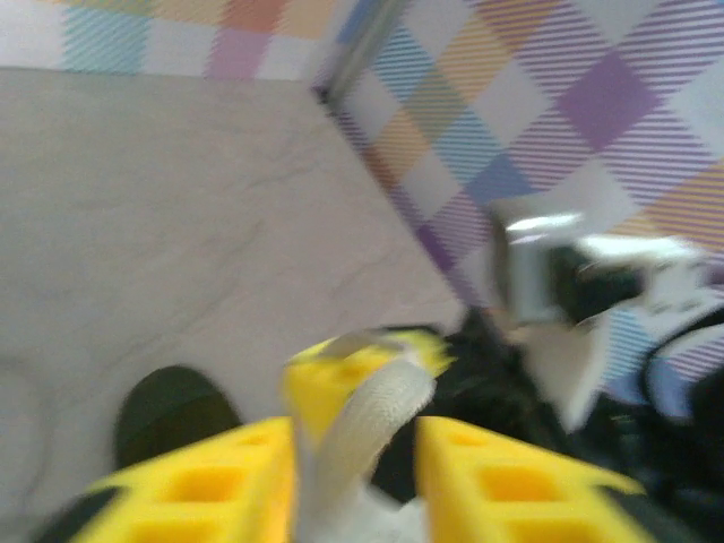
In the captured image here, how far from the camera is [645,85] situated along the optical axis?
0.512m

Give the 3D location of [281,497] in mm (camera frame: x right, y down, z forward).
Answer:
(-12, 37, 72)

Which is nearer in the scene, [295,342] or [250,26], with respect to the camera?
[295,342]

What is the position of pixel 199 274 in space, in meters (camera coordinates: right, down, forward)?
(-0.161, 0.001, 0.457)

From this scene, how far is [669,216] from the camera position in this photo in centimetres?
52.8

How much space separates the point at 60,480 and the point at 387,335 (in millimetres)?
279

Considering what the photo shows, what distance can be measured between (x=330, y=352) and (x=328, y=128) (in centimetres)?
59.9

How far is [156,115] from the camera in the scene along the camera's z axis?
21.22 inches

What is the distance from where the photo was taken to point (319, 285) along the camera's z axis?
0.537 m

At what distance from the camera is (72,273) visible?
390mm

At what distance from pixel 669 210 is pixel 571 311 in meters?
0.492

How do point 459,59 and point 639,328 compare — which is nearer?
point 639,328

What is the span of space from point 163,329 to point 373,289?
268 mm

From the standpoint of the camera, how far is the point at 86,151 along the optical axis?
1.511ft

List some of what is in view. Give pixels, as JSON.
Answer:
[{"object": "lace", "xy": [362, 419]}]

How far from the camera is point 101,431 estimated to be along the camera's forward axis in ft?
1.116

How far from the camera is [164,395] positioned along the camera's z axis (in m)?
0.342

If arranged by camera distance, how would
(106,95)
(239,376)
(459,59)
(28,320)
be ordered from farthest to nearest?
(459,59) → (106,95) → (239,376) → (28,320)
